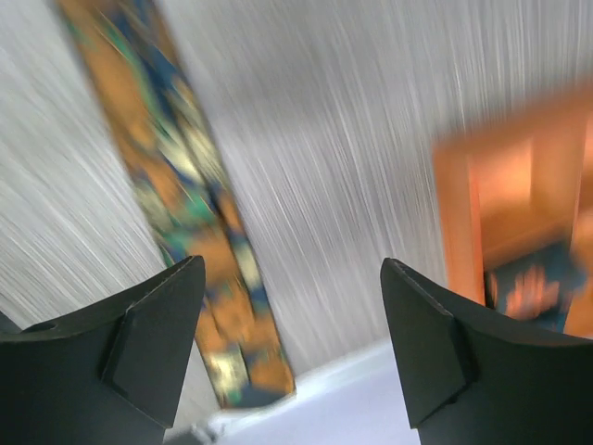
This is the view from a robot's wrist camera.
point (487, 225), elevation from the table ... 26 mm
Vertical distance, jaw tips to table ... 127 mm
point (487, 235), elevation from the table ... 35 mm
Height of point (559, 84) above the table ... 0 mm
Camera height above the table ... 247 mm
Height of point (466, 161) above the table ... 47 mm
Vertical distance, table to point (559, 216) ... 42 mm
